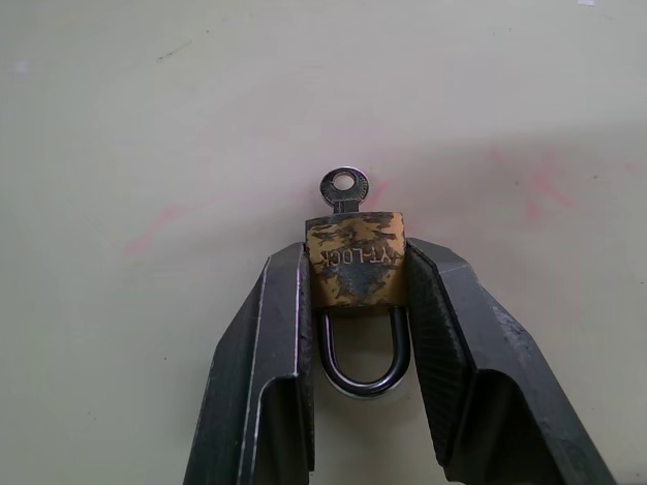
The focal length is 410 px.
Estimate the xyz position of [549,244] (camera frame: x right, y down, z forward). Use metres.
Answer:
(0.057, 0.000, 0.103)

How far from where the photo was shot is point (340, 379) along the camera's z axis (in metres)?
0.08

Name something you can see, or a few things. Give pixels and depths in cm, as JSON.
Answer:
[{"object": "brass padlock", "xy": [355, 260], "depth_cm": 9.0}]

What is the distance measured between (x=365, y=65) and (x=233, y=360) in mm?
103

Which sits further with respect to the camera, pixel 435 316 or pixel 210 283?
pixel 210 283

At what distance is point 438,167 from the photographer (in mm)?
113

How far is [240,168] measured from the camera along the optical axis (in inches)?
4.46

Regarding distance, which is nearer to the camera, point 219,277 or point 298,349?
point 298,349

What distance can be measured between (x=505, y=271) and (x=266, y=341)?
66 millimetres

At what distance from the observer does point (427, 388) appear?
7.6 cm

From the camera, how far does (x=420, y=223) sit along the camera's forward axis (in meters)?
0.11

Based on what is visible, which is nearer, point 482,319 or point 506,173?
point 482,319

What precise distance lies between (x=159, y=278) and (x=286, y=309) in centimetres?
4.6

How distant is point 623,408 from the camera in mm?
86

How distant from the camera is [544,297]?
3.83 inches

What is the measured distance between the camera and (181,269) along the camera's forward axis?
101 millimetres

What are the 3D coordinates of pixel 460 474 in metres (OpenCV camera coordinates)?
(0.023, 0.038, 0.067)

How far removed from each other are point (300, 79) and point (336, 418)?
0.10 metres
